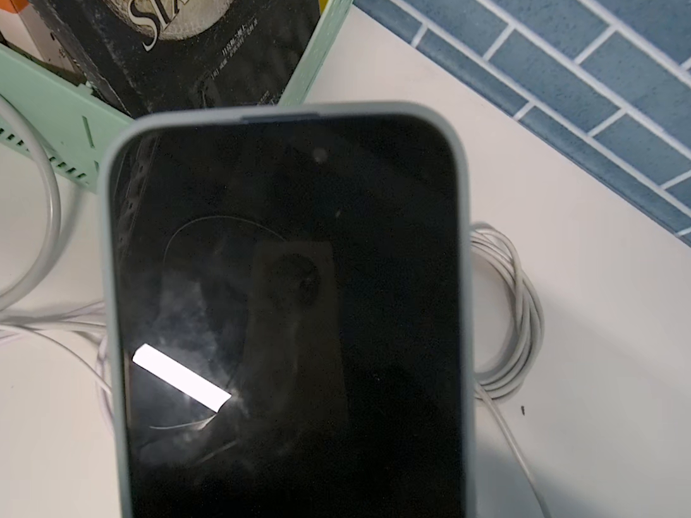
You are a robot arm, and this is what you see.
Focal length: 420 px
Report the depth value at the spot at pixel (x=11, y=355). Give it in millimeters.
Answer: 213 mm
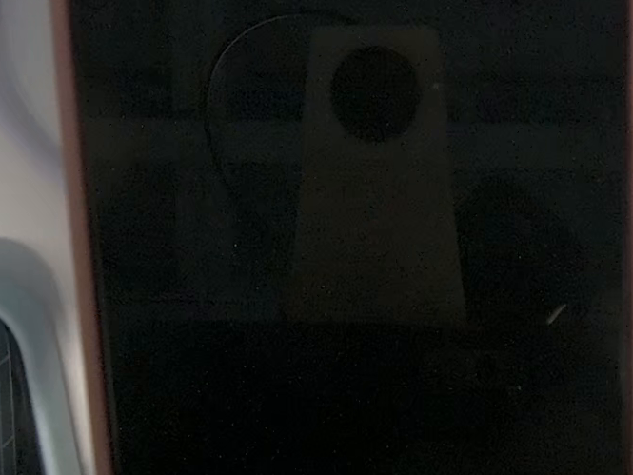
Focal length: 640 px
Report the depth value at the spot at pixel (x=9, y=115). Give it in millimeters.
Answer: 139 mm
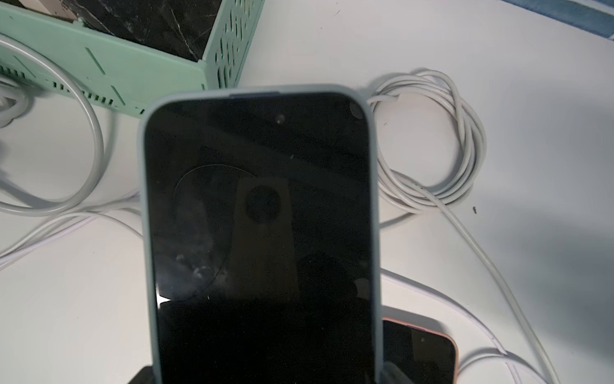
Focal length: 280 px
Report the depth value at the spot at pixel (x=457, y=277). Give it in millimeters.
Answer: 262 mm
